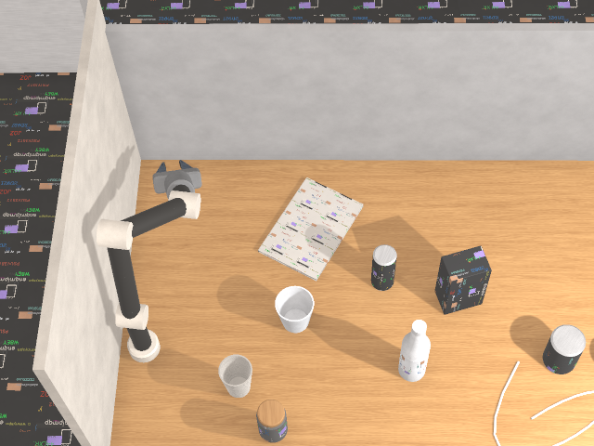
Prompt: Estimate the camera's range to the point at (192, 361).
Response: approx. 7.9 feet

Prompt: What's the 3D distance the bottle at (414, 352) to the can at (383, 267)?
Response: approx. 0.7 feet

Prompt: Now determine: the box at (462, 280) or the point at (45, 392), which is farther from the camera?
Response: the point at (45, 392)

